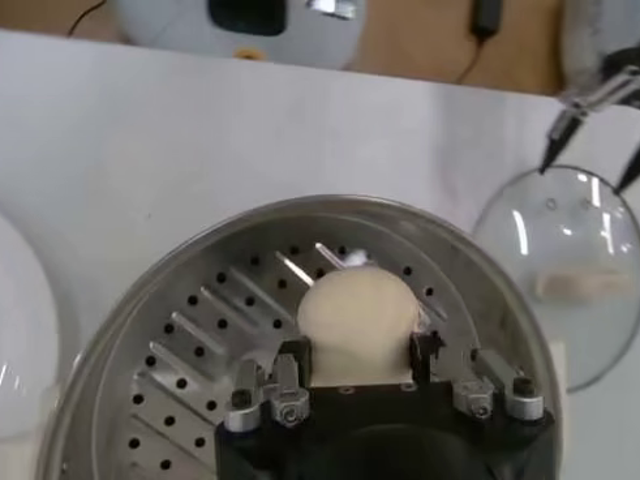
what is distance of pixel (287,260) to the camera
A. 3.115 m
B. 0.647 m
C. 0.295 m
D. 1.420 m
C
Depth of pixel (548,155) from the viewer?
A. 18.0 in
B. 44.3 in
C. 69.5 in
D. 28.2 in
A
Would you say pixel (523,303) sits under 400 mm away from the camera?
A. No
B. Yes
B
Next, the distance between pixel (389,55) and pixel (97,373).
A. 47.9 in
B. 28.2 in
A
